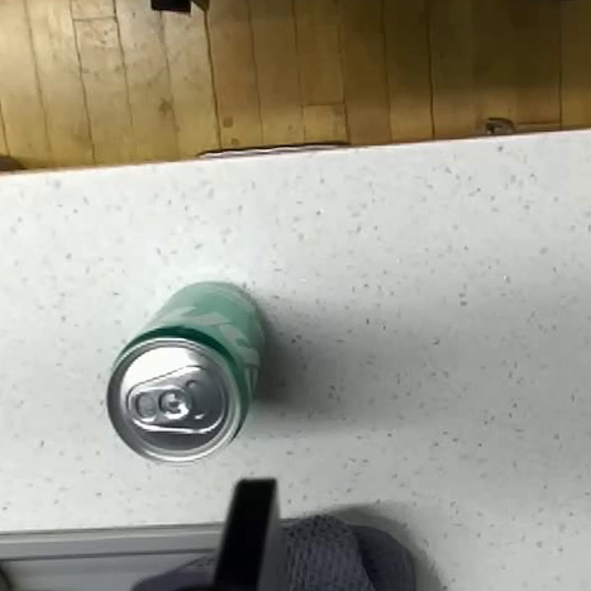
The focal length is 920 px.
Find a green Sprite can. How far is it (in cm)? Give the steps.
Position in the image: (180, 390)
Edges: (142, 329), (243, 422)
Size in pixels = sqrt((243 - 142)**2 + (422 - 329)**2) = 137 px
Physical size ~ 5.4 cm
Distance from the camera = focal length * physical size / size in pixels = 920 * 5.4 / 137 = 36.3 cm
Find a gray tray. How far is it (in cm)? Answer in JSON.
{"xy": [68, 567], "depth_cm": 49.7}
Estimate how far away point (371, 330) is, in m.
0.465
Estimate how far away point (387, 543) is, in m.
0.463
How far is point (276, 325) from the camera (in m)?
0.464
